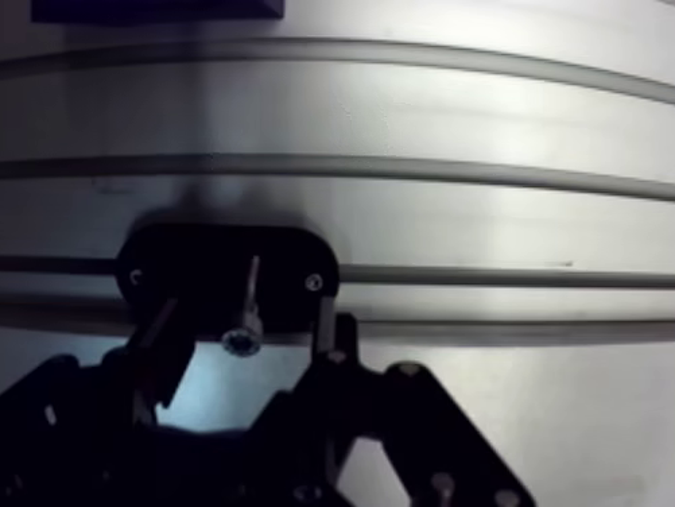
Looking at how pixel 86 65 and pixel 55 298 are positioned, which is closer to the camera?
pixel 86 65

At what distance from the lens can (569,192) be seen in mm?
224

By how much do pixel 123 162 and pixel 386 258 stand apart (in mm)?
128

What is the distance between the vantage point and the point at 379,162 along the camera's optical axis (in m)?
0.22

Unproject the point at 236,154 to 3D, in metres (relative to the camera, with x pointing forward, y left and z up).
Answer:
(0.216, 0.043, 0.042)

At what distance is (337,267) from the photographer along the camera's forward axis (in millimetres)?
228

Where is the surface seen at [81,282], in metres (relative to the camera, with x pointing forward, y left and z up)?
(0.237, 0.129, -0.014)

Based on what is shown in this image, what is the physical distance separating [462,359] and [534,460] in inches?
3.66

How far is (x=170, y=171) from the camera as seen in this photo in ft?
0.72

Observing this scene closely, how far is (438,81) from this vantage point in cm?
20.6

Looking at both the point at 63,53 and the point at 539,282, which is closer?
the point at 63,53

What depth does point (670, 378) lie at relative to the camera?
0.25 metres

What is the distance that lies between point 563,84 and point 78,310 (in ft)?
0.85

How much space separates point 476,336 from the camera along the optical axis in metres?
0.24

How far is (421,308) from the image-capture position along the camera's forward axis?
24.5 centimetres

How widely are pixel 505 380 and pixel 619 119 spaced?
0.14 metres

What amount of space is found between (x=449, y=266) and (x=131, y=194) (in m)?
0.15

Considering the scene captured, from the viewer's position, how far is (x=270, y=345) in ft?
0.79

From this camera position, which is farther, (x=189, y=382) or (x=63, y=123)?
(x=189, y=382)

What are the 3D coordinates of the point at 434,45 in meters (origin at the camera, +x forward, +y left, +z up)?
(0.200, -0.040, 0.087)

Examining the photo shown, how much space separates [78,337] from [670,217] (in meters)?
0.31
